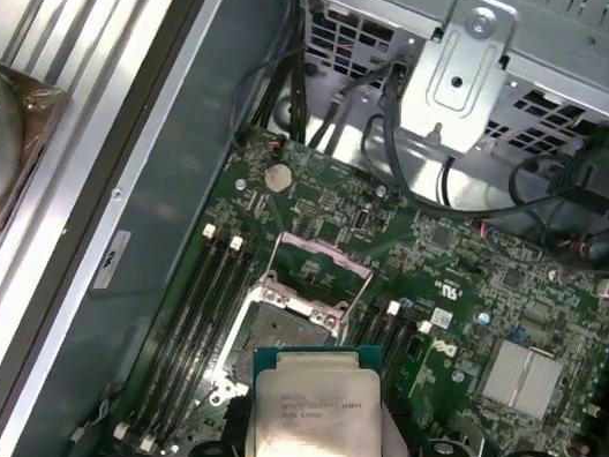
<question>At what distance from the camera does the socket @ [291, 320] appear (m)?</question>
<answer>0.317 m or so.</answer>
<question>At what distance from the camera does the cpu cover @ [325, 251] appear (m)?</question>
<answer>0.325 m or so.</answer>
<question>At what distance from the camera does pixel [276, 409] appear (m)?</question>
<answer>0.154 m or so.</answer>
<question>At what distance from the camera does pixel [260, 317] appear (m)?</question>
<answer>0.318 m or so.</answer>
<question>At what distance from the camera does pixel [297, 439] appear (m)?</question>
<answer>0.152 m or so.</answer>
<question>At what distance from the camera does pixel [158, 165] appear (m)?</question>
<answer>0.205 m or so.</answer>
